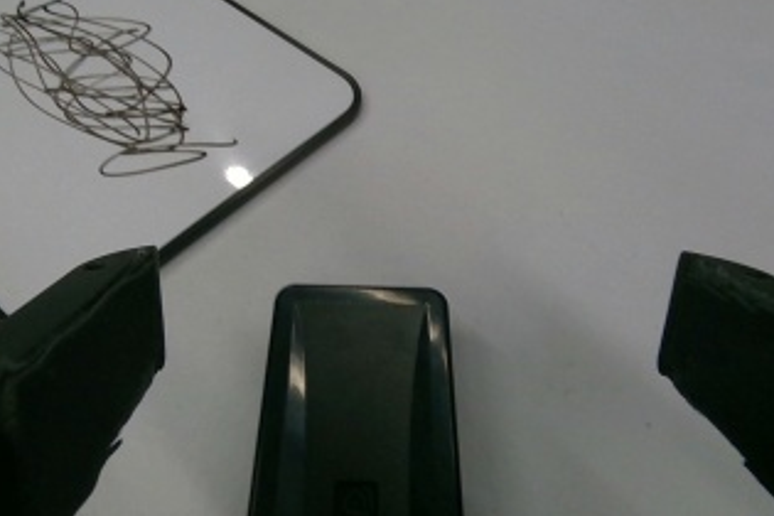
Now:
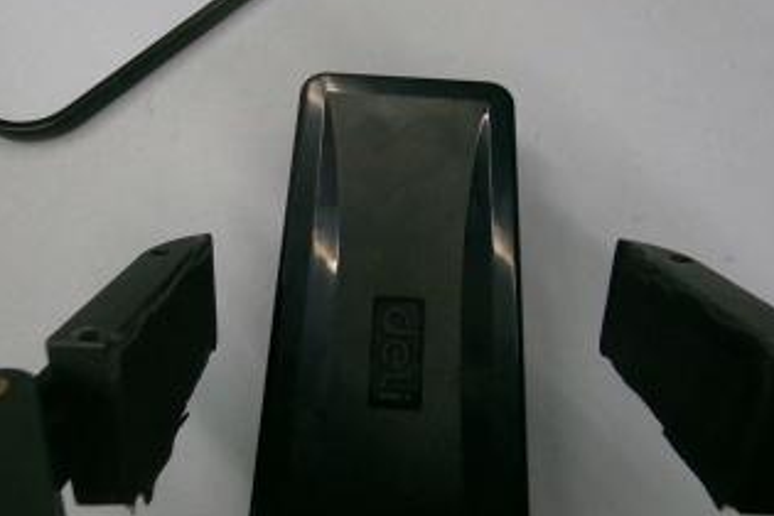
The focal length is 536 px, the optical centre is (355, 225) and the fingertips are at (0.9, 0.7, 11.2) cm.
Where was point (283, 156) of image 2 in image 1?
[261, 346]
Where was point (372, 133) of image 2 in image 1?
[332, 334]
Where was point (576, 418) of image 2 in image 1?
out of view
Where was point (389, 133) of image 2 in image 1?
[346, 334]
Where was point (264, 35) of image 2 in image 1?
[246, 241]
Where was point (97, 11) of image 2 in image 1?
[107, 225]
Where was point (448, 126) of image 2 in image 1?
[394, 326]
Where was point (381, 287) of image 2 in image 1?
[341, 472]
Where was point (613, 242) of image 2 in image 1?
[547, 415]
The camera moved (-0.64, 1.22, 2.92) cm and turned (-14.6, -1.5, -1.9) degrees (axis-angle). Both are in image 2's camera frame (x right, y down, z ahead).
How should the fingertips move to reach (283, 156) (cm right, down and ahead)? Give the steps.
Same point in image 1: (261, 346)
Lens distortion: small
Without the rotation = (261, 346) rotated by (14.6, 1.5, 1.9) degrees = (276, 204)
Parallax in y = 204 - 156 = 48 px
Pixels from centre = 204 - 225 = -21 px
Depth = (focal length * move down - pixels from centre * move ahead) / parallax = (536 * 1.22 - (-21) * 2.92) / 48 = (653.92 - (-61.32)) / 48 = 715.24 / 48 = 14.9 cm
Right of the camera = (x - centre x) * depth / focal length = (283 - 355) * 14.9 / 536 = -2.0 cm
Down from the camera = (y - centre y) * depth / focal length = (156 - 225) * 14.9 / 536 = -1.9 cm
From the fingertips = (right, down, depth) - fingertips = (-2.0, -1.9, 14.9) - (0.9, 0.7, 11.2) = (-2.9, -2.6, 3.7) cm
Between the fingers? no
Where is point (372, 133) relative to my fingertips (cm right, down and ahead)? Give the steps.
Same point in image 1: (332, 334)
Lens distortion: small
Without the rotation = (332, 334) rotated by (14.6, 1.5, 1.9) degrees = (345, 195)
Parallax in y = 195 - 133 = 62 px
Pixels from centre = 195 - 225 = -30 px
Depth = (focal length * move down - pixels from centre * move ahead) / parallax = (536 * 1.22 - (-30) * 2.92) / 62 = (653.92 - (-87.6)) / 62 = 741.52 / 62 = 12.0 cm
Right of the camera = (x - centre x) * depth / focal length = (372 - 355) * 12.0 / 536 = 0.4 cm
Down from the camera = (y - centre y) * depth / focal length = (133 - 225) * 12.0 / 536 = -2.1 cm
From the fingertips = (right, down, depth) - fingertips = (0.4, -2.1, 12.0) - (0.9, 0.7, 11.2) = (-0.5, -2.8, 0.8) cm
Between the fingers? no
